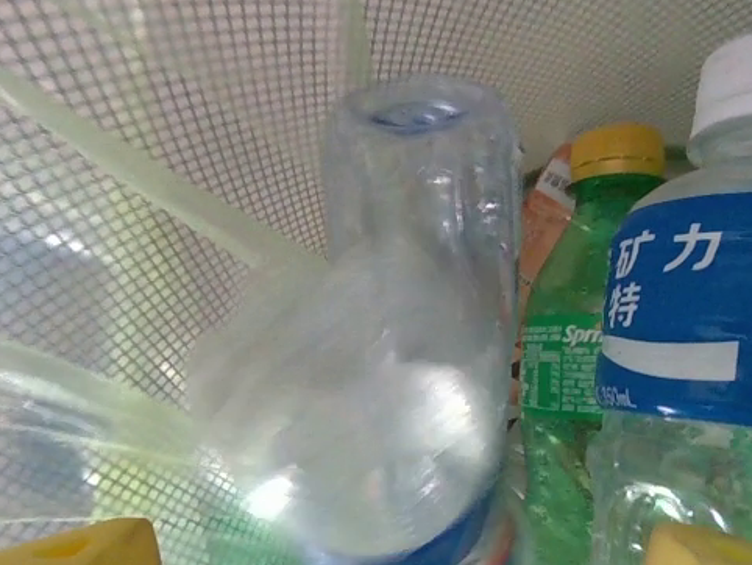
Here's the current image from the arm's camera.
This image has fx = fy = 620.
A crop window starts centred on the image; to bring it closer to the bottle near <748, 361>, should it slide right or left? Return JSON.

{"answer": "right"}

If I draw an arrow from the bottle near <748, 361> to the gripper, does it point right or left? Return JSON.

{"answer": "left"}

